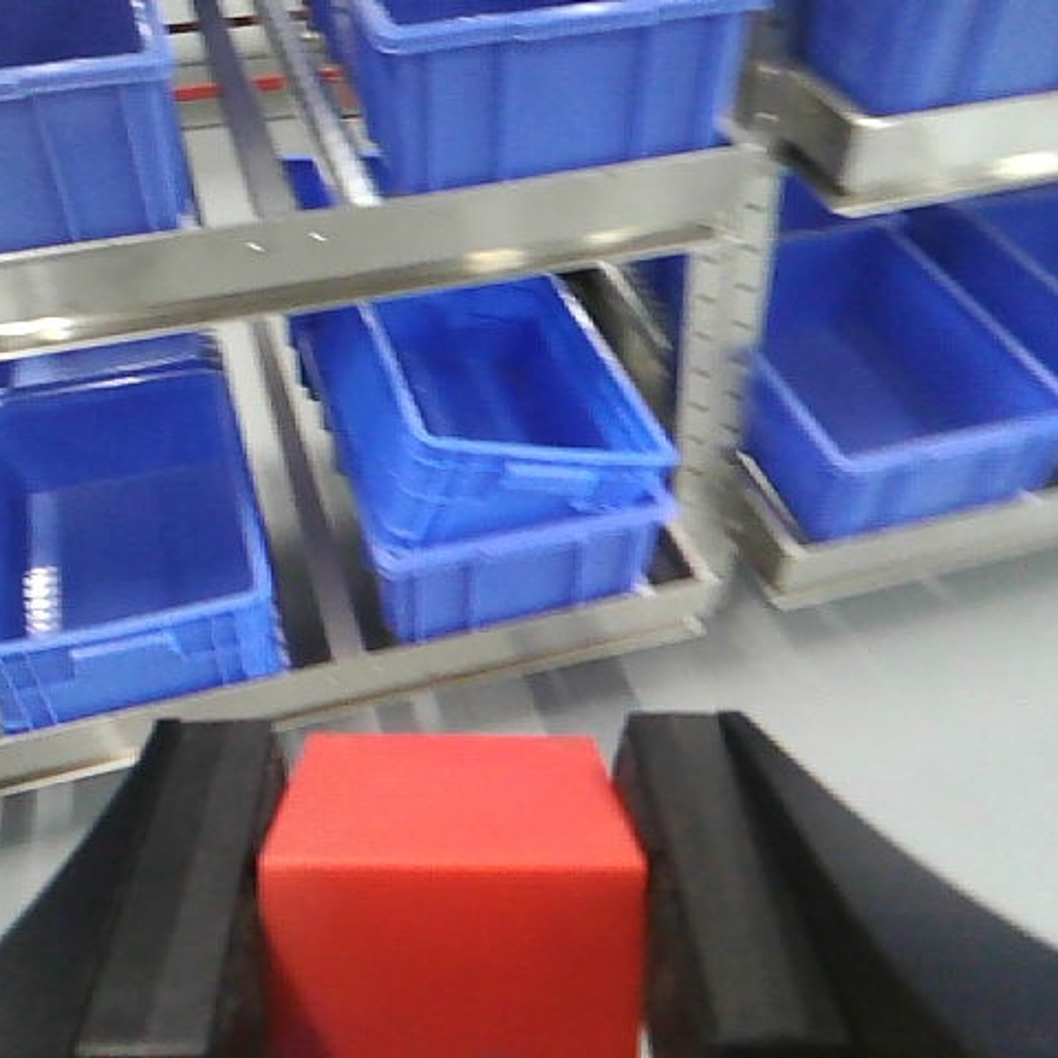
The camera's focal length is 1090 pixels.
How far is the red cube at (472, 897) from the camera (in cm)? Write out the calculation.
Real size ≈ 3.3 cm
Opposite edges: (261, 897), (644, 897)
Size in the image = 644 - 261 = 383 px
Depth = focal length · real size / size in the image = 1090 · 3.3 / 383 = 9.4 cm
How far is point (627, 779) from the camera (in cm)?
10.8
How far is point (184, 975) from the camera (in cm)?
8.0
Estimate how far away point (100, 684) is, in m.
1.201
